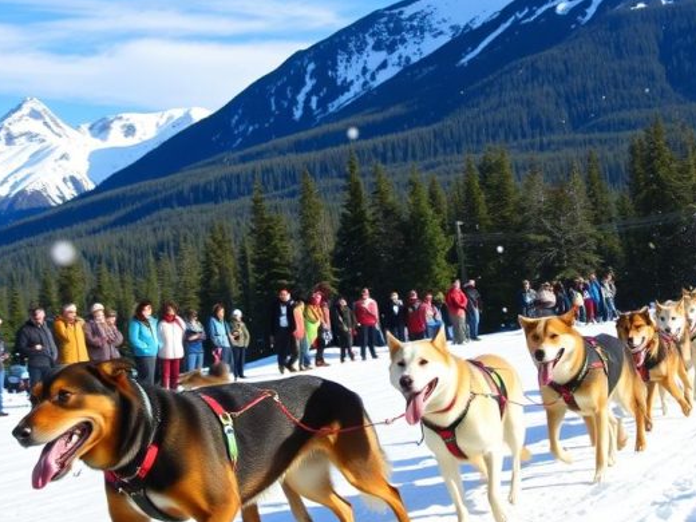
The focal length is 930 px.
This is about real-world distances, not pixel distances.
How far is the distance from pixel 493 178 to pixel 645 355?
2359 inches

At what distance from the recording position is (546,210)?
62.3m

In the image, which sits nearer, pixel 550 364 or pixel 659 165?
pixel 550 364

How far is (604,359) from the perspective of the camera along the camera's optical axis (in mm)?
7472

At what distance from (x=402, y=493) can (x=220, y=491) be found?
290 cm

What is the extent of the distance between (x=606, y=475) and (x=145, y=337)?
34.8ft

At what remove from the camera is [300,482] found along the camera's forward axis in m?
5.67

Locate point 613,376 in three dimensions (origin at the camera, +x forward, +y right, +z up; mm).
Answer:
(7635, 2199, -958)

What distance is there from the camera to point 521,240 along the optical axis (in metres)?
63.5

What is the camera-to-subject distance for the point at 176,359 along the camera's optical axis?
17.1 metres

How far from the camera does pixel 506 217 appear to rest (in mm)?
65832

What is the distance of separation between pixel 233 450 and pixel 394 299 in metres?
23.9

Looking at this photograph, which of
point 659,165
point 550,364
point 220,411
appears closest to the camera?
point 220,411

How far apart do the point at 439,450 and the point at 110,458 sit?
7.74 feet

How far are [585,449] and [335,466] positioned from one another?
11.5 feet

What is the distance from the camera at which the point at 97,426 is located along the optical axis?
434cm

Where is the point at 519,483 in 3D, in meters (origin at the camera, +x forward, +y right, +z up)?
(6.69, 1.24, -1.60)

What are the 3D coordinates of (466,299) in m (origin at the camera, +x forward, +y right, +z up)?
(26.79, 3.43, -1.10)

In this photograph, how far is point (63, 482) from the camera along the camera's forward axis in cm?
922

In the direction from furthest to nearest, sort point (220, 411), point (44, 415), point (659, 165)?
point (659, 165)
point (220, 411)
point (44, 415)

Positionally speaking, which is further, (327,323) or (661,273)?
(661,273)

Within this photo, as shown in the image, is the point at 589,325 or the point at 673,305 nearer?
the point at 673,305

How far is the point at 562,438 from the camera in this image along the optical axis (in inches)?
356
